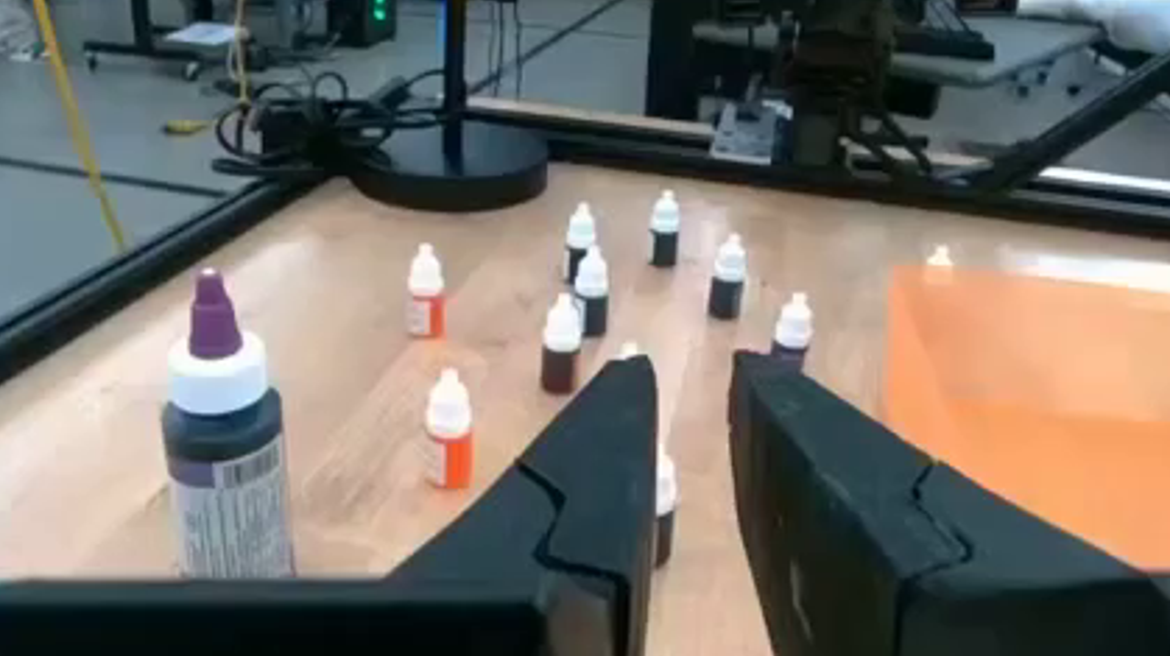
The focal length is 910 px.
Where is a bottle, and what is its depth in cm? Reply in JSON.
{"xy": [221, 414], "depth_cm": 26.1}
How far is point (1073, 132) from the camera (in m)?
0.69
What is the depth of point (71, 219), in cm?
275.8
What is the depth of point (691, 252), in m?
0.61
